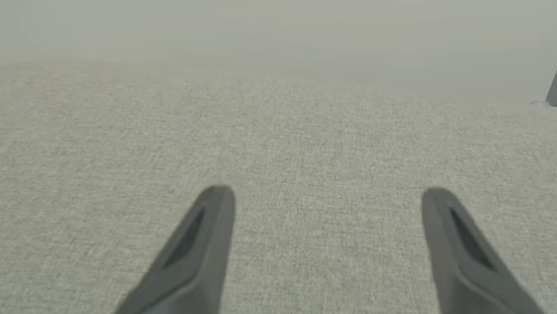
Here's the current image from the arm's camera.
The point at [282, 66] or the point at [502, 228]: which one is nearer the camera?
The point at [502, 228].
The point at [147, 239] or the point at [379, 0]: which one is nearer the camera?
The point at [147, 239].
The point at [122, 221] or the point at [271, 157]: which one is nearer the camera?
The point at [122, 221].
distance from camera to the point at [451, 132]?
33.1 cm.
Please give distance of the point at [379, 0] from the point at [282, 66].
16.6 cm.
